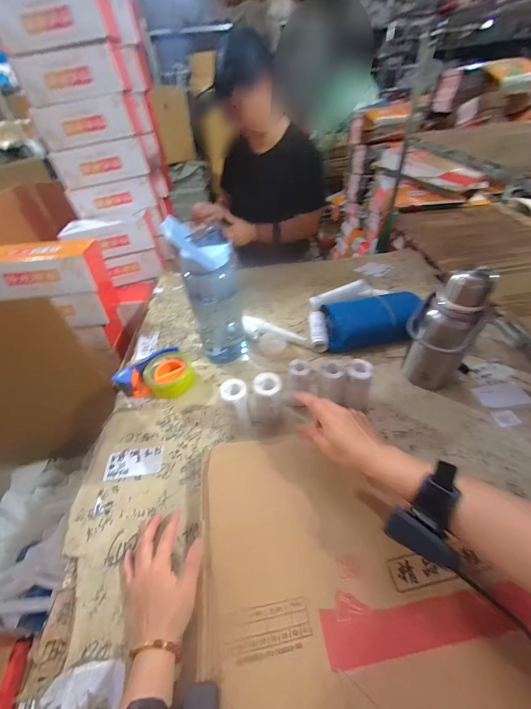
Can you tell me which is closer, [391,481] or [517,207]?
[391,481]

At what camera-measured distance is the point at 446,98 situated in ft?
6.030

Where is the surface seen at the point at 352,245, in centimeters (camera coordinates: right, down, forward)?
(73.0, -91.0, 236.0)

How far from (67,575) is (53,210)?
5.926 ft

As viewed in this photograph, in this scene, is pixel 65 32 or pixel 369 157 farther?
pixel 369 157

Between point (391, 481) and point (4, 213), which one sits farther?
point (4, 213)

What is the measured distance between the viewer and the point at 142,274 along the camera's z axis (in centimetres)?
112.8

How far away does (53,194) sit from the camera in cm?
150.8

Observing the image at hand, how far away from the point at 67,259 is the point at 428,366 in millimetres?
928

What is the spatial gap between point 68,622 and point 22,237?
60.72 inches

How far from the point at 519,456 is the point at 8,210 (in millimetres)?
1850

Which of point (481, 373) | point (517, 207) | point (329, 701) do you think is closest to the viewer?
point (329, 701)

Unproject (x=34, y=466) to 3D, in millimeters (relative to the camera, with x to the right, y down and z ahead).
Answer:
(-618, 299, 755)

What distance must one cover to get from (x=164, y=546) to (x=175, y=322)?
0.579 m

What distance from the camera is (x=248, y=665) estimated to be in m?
0.309

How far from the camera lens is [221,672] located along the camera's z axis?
30.4 centimetres

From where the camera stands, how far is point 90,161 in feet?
3.320

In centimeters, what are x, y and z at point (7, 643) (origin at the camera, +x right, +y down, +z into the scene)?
(-34.9, 39.1, 38.3)

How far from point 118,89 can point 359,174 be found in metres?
1.749

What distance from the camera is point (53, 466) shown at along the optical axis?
786mm

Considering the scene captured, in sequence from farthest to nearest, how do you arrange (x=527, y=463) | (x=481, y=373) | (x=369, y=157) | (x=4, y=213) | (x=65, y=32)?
(x=369, y=157) > (x=4, y=213) > (x=65, y=32) > (x=481, y=373) > (x=527, y=463)

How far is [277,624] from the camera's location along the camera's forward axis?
33.2 cm

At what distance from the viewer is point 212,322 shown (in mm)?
629
